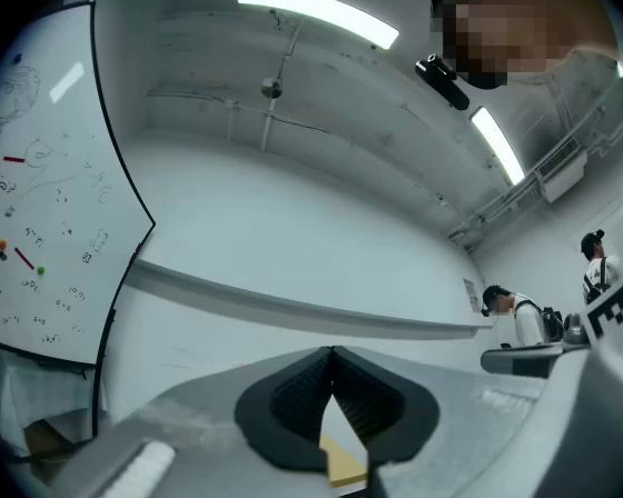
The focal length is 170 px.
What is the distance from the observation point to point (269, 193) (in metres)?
1.39

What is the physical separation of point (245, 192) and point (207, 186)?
0.31 meters

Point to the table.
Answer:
(348, 461)

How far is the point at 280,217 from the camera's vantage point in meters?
1.29

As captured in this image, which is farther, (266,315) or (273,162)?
(273,162)

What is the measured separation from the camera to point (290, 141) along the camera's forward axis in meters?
1.66

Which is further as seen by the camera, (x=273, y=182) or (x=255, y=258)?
(x=273, y=182)

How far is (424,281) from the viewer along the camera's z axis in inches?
59.24

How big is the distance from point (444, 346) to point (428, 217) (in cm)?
178.7

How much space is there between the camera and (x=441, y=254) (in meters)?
1.96

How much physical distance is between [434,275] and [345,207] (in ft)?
4.24

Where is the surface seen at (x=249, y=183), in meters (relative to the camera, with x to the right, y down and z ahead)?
(-0.533, -0.562, 1.374)

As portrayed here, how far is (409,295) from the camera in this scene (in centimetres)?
132.5

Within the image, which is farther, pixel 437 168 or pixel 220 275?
pixel 437 168

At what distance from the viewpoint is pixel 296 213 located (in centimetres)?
136.6

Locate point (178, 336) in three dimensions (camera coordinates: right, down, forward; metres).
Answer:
(-0.775, 0.488, 0.765)

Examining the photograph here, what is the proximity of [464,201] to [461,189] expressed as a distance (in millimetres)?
270

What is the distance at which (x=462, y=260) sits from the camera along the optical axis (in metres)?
2.18
